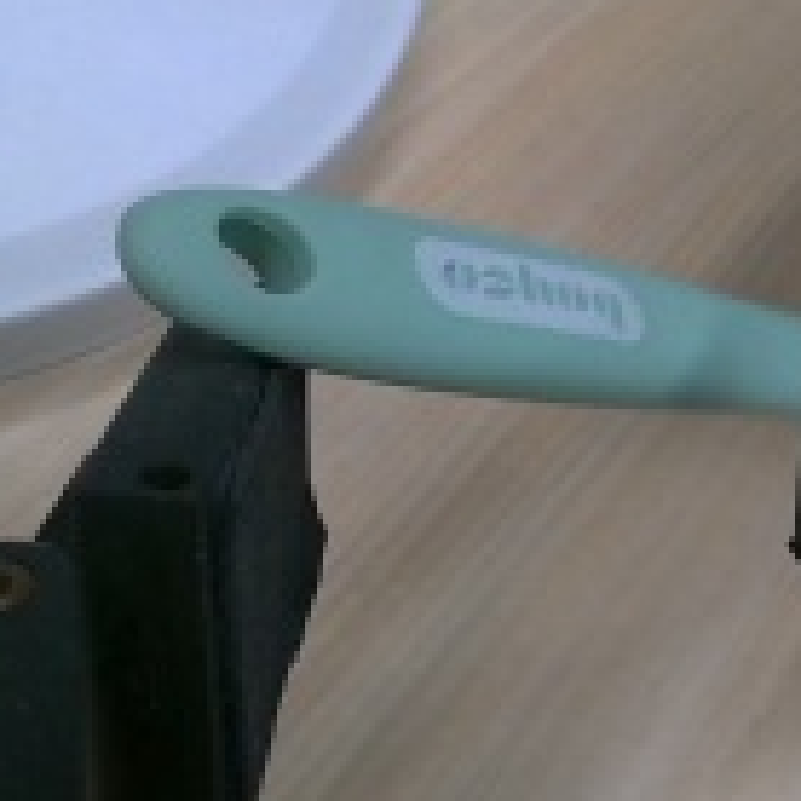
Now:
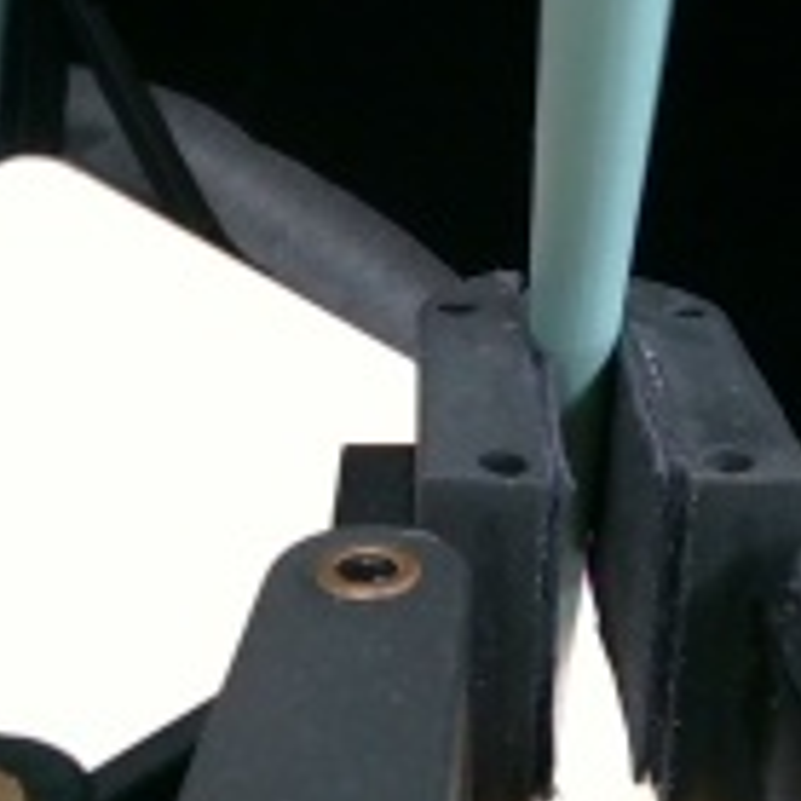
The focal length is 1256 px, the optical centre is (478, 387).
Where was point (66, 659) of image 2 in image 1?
out of view
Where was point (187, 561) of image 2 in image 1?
out of view
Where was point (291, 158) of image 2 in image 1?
out of view
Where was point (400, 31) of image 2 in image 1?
out of view
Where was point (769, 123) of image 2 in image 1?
out of view
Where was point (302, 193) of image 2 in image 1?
out of view
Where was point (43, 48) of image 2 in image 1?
out of view
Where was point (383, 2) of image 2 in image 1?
out of view
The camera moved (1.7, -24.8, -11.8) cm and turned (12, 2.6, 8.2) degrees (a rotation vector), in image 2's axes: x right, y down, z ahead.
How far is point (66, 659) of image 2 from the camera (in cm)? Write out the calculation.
Same point in image 1: out of view, so can't triangulate
Depth by eye ≈ 44.6 cm
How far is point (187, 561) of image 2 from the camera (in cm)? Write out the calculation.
Same point in image 1: out of view, so can't triangulate
Depth by eye ≈ 49.2 cm
